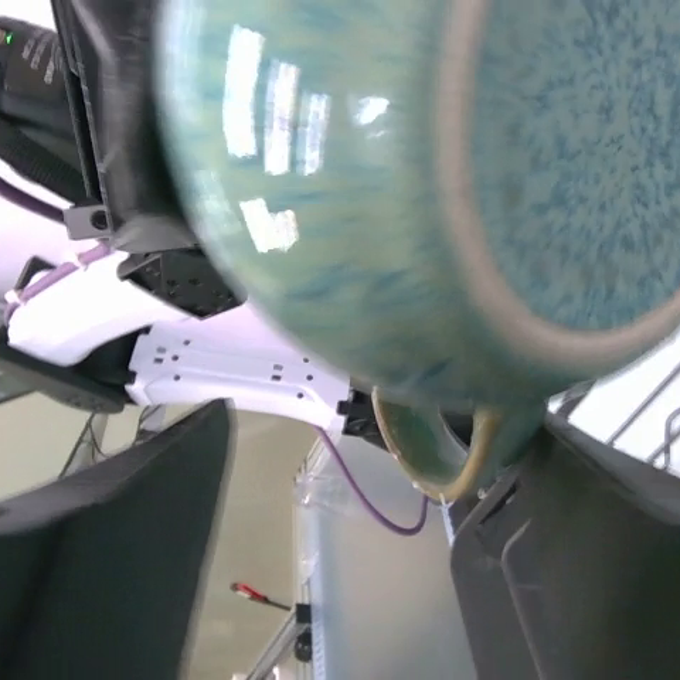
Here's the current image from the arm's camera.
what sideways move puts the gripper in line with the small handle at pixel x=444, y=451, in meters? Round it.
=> For the small handle at pixel x=444, y=451: 0.02 m to the right.
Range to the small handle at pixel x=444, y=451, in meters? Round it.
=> I'd estimate 0.15 m.
